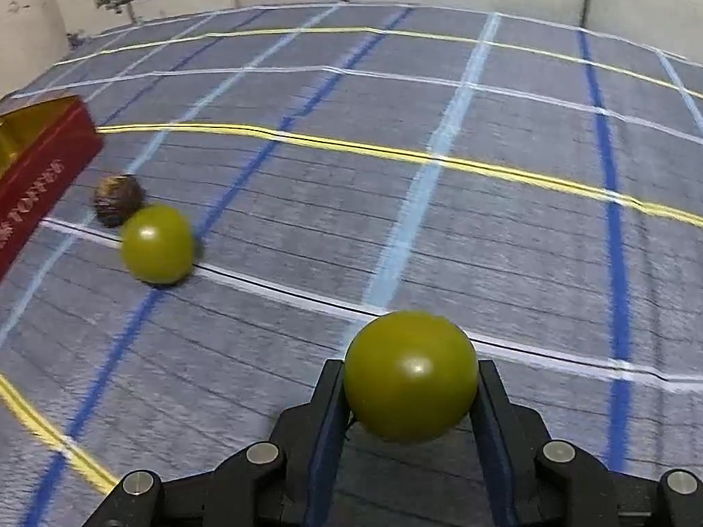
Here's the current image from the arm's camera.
- gripper opening for the green fruit seen at column 412, row 369: 3.3 cm
- range the green fruit seen at column 412, row 369 to the dark wrinkled fruit seen at column 118, row 196: 21.4 cm
- the green fruit seen at column 412, row 369 depth: 9.6 cm
